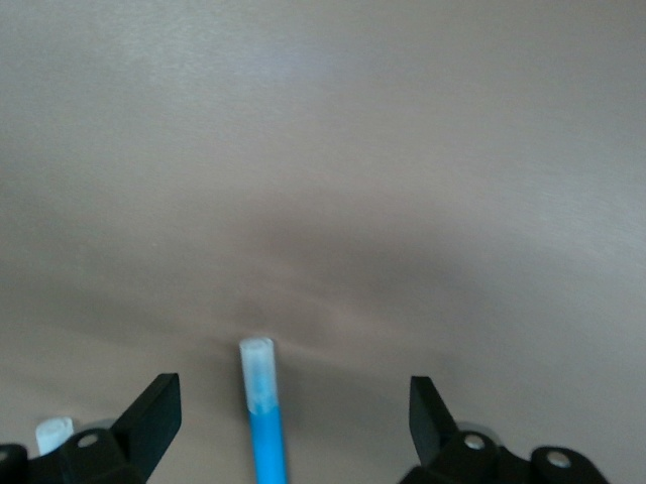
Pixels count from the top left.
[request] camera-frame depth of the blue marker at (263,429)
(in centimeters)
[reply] 19.8
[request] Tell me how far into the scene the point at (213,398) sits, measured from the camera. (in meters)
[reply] 0.202
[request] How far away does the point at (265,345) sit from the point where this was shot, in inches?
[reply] 7.6
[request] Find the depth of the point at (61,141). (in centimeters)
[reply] 17.2
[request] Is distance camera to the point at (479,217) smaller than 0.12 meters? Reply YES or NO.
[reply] NO
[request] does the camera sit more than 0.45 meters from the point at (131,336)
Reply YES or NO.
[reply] NO
